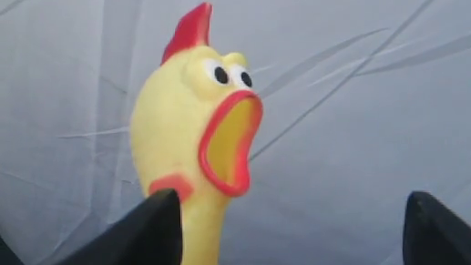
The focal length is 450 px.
- Sideways move to line up with the yellow rubber chicken, please.
1) right by 1.3 inches
2) left by 1.3 inches
- 2
- how far ahead along the gripper direction is the yellow rubber chicken
1) 2.6 inches
2) 1.4 inches
- 2
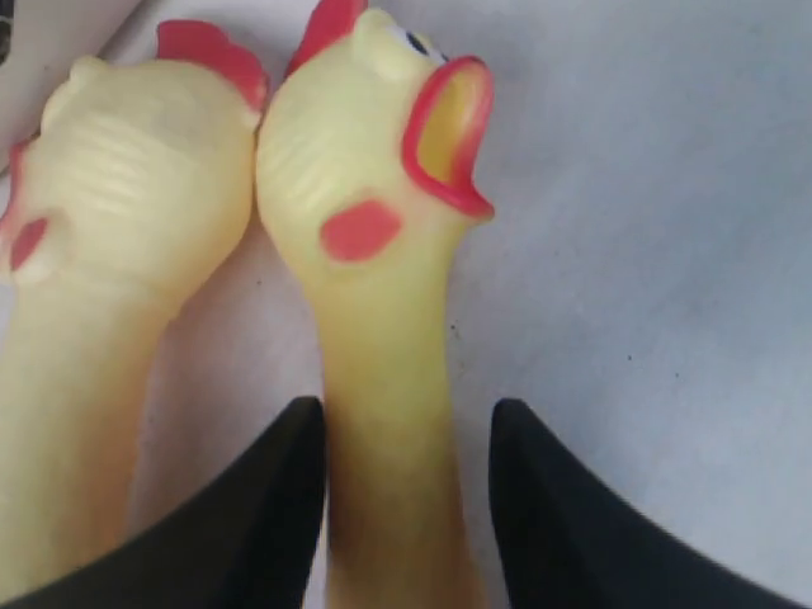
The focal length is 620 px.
- Sideways move to line up with the chicken near (373, 127), please. Use inches.
- left by 0.3 inches
- how far ahead along the gripper direction is the chicken near (373, 127)
1) 0.9 inches
2) 1.4 inches
- 1
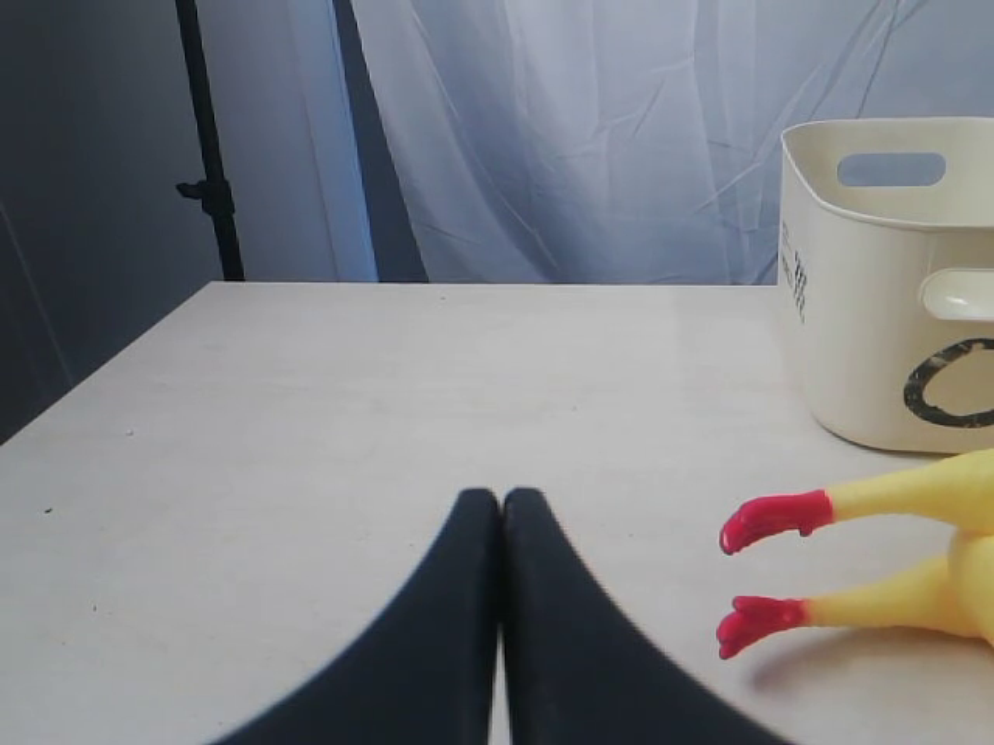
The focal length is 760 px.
- Sideways move to line up with the yellow rubber chicken, please.
1) left by 7.2 inches
2) right by 7.2 inches
- 2
- how far ahead along the gripper direction is the yellow rubber chicken
1) 13.2 inches
2) 6.3 inches
- 2
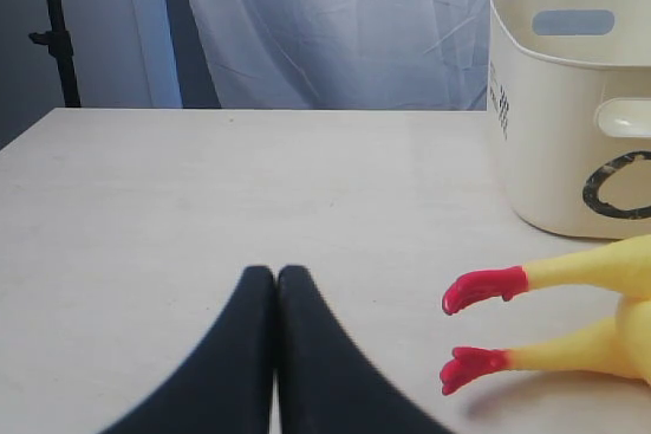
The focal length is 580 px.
- Sideways move to line up with the yellow rubber chicken, please.
1) right by 7.2 inches
2) left by 7.2 inches
- 1
- how far ahead along the gripper direction is the yellow rubber chicken
1) 6.3 inches
2) 13.6 inches
- 1
